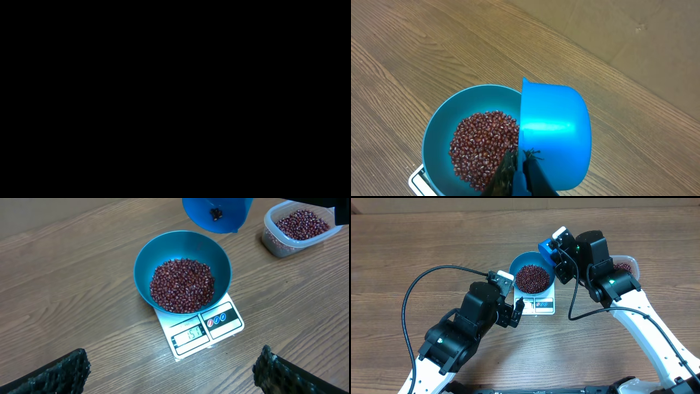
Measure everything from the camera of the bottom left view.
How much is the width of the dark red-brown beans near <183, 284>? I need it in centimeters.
12.3 cm.

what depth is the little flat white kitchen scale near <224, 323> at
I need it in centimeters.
35.0 cm.

